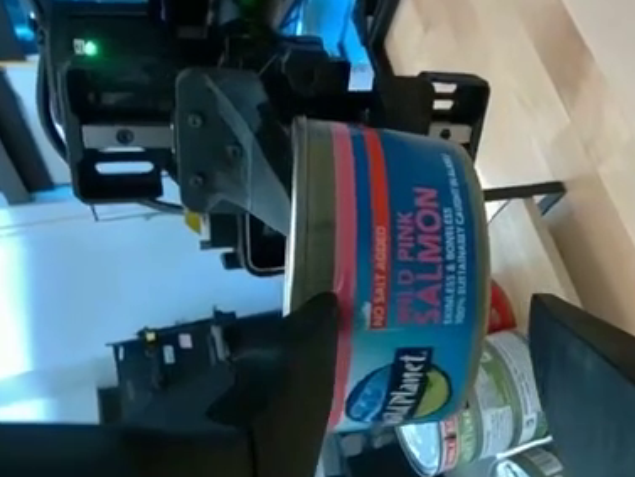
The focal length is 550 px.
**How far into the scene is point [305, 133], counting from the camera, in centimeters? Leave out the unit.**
12.2

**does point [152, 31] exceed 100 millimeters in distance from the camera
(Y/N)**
Y.

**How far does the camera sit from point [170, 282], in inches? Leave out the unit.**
131.4

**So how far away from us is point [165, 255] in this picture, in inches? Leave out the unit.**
131.4

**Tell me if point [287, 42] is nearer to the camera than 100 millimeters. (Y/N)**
N.

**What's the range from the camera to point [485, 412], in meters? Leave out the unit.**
0.363

